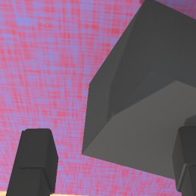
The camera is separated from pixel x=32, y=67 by 15.6 cm.
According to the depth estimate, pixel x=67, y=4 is 12.9 cm from the camera.
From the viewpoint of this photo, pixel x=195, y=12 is 12.7 cm away.
